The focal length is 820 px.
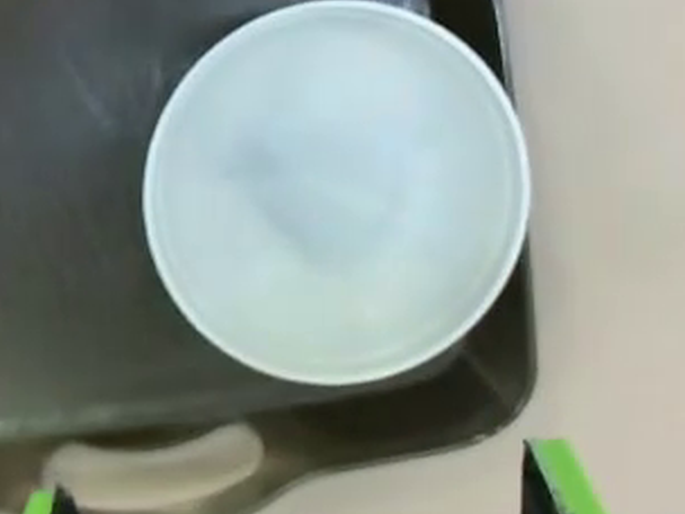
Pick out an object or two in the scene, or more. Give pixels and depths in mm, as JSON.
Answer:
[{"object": "bowl", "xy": [336, 188], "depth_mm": 271}]

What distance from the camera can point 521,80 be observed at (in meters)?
0.28

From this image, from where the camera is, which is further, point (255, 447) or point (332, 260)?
point (255, 447)

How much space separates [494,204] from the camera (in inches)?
9.72

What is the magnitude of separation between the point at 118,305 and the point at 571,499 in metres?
0.20

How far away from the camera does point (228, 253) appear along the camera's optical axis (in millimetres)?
259

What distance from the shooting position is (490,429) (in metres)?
0.29

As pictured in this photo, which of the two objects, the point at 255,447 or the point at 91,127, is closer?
the point at 91,127

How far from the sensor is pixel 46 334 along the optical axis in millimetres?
285

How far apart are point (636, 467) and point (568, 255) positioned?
106 millimetres

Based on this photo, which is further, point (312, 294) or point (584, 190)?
point (584, 190)

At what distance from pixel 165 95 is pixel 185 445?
0.429ft

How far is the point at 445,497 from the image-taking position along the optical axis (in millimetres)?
326

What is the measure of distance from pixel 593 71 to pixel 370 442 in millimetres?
158

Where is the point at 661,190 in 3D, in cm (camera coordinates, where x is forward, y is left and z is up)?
(30.2, -12.4, 2.3)

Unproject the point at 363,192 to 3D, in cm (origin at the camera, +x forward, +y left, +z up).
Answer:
(27.0, -0.7, 2.1)

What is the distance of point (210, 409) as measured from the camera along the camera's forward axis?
30.0 cm

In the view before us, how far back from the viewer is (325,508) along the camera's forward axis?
0.32 metres
